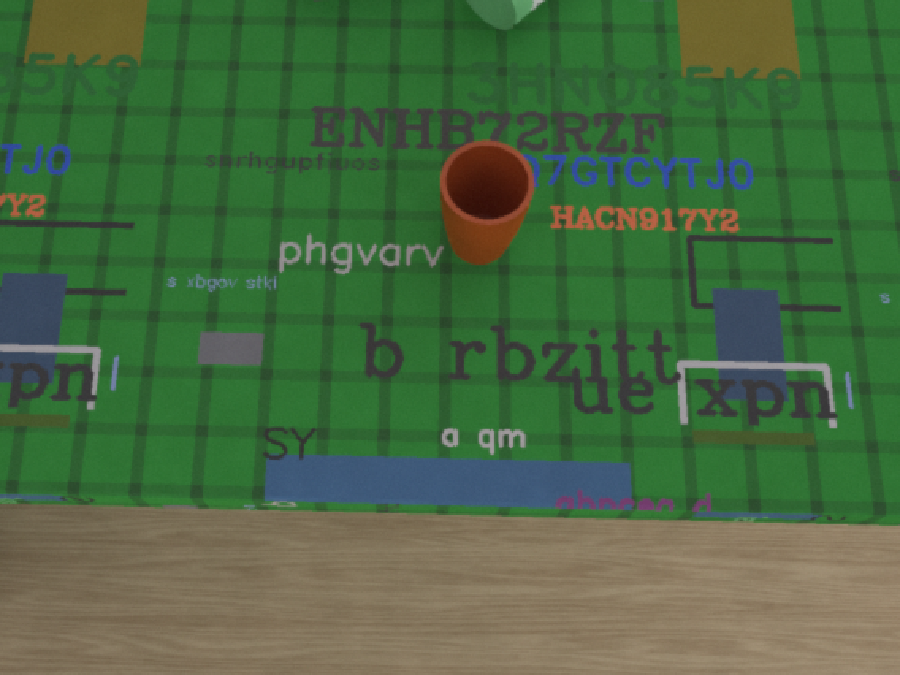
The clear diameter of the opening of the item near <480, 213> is 4.2 cm.
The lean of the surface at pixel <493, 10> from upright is 0°.
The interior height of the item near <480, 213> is 6.8 cm.
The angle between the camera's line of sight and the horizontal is 71°.
